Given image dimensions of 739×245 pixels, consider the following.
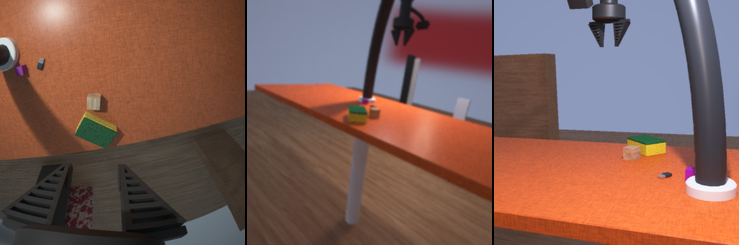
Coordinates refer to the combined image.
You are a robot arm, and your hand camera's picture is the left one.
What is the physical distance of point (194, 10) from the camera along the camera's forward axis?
26.5cm

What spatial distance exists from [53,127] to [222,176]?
4.578ft

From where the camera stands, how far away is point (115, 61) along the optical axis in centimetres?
32.6

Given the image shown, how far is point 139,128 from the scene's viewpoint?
0.43 metres

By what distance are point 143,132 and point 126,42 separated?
26.0 cm

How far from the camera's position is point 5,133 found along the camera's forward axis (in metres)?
0.40

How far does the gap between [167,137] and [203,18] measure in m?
1.34

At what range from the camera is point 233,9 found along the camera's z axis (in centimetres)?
25.3

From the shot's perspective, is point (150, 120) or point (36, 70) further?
point (150, 120)

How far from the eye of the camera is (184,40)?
12.14 inches

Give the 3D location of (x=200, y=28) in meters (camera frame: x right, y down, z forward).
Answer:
(0.205, -0.241, 0.291)

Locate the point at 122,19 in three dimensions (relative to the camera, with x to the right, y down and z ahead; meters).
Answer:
(0.002, -0.229, 0.275)

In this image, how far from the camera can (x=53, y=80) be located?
0.33 metres

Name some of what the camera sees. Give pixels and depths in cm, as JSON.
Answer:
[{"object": "plug", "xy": [40, 64], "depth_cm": 29.9}, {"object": "cube", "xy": [94, 101], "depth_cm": 34.1}, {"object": "sponge", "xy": [96, 130], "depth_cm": 37.8}]

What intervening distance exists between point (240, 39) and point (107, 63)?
1.388 ft

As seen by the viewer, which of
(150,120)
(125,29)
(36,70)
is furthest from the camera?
(150,120)

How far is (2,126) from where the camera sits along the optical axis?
383mm
